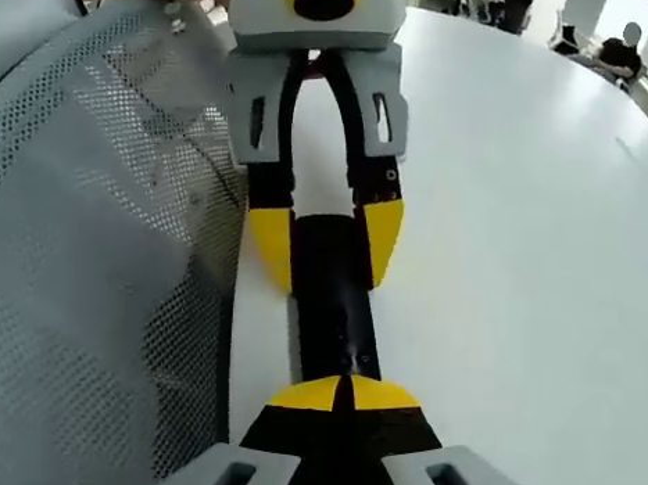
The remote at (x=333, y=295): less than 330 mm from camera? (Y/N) Y
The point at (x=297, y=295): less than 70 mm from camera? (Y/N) N
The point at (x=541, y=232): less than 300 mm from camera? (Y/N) Y
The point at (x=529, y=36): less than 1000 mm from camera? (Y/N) N
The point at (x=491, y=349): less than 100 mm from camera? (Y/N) N
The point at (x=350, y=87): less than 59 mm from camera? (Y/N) N
